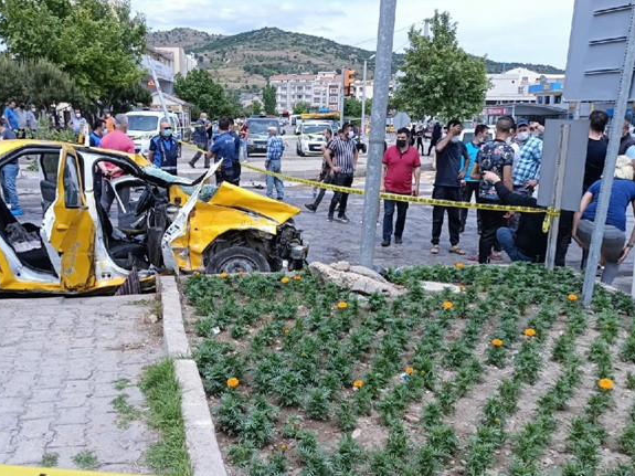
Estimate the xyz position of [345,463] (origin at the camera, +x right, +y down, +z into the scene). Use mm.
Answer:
(129, 1057, 2927)

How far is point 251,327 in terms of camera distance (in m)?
4.80

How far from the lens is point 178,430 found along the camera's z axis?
313 centimetres

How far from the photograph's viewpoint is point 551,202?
614cm

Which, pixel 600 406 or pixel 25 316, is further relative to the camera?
pixel 25 316

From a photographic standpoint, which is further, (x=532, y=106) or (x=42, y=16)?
(x=532, y=106)

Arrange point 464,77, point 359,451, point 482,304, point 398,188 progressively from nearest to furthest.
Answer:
point 359,451
point 482,304
point 398,188
point 464,77

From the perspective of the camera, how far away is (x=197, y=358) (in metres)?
3.94

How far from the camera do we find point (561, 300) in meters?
5.61

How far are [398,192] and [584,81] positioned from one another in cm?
414

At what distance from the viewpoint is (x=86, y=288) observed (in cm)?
601

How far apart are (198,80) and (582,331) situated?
76.7m

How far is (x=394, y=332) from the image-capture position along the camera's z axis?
14.9ft

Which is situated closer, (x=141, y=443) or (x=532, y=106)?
(x=141, y=443)

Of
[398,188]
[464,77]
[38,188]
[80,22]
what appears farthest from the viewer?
[80,22]

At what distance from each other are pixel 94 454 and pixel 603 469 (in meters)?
2.47

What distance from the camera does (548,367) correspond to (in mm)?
4266

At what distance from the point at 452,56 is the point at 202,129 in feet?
39.0

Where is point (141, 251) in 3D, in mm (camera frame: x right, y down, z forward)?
(-1904, 144, 6666)

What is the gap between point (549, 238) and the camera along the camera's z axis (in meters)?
6.36

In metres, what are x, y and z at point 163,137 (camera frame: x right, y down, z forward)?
(-2.69, -1.76, 10.80)

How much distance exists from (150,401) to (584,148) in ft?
14.6

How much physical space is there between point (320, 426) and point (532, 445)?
1.07 metres
